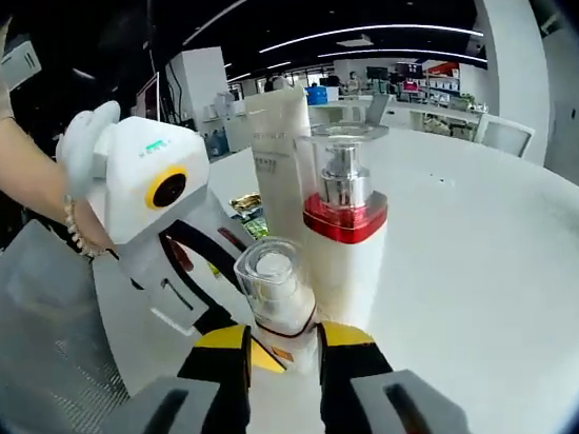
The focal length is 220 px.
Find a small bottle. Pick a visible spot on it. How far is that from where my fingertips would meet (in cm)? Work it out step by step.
Where the fingertips would meet: at (302, 317), depth ≈ 12.8 cm
Small bottle: at (271, 272), depth ≈ 9.1 cm
Ahead = object depth - fingertip depth = 9.1 - 12.8 = -3.7 cm
Right of the fingertips ≈ -1.7 cm
Down from the fingertips ≈ -3.7 cm
Total distance = √(ahead² + right² + down²) = √((-3.7)² + (-1.7)² + (-3.7)²) = 5.5 cm
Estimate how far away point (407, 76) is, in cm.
329.6
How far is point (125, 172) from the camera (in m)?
0.078
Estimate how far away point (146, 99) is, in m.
0.593
